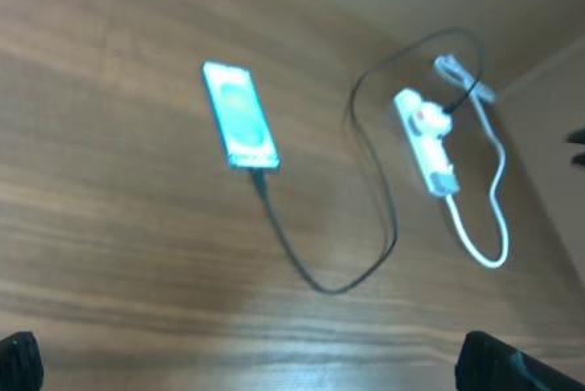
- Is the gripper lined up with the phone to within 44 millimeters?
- no
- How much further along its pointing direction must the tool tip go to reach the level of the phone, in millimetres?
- 416 millimeters
